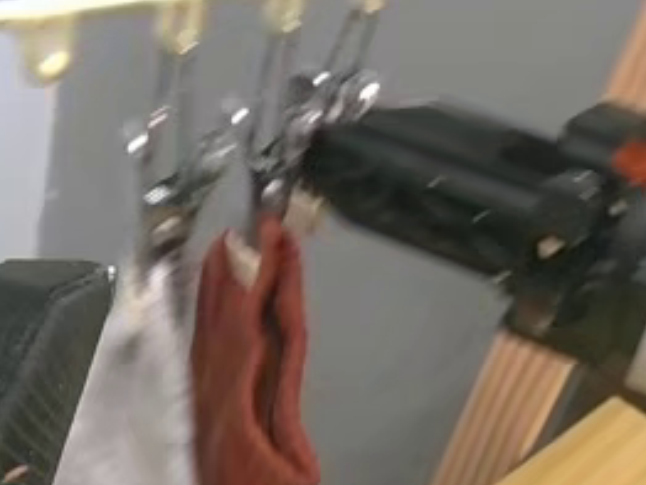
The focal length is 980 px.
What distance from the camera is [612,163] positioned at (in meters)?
0.230

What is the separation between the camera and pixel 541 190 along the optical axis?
22.8cm

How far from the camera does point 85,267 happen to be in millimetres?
97

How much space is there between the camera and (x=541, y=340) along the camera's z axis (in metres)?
0.240

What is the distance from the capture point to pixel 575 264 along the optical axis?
0.228 m

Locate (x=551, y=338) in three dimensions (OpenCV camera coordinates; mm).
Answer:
(56, 24, 237)

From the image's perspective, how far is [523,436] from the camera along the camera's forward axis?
654 millimetres

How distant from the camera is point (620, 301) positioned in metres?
0.227

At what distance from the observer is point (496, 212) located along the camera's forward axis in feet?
0.750

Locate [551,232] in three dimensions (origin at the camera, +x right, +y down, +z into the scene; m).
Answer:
(0.052, -0.002, 0.225)

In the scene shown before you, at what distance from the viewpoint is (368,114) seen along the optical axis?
24.6 centimetres
